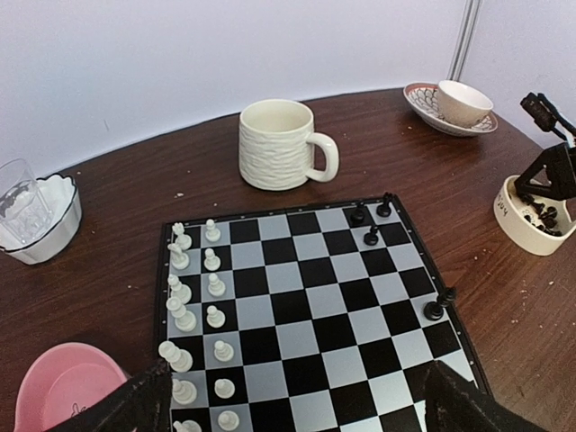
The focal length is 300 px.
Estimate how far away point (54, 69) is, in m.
0.330
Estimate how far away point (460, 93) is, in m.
0.521
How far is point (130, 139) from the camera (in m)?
0.486
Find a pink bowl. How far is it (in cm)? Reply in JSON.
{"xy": [63, 386], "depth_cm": 19.5}
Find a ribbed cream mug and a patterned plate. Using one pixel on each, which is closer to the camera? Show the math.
Ribbed cream mug: at (275, 144), depth: about 33.2 cm
Patterned plate: at (423, 101), depth: about 57.6 cm
Comparison: 33.2 < 57.6
Closer: ribbed cream mug
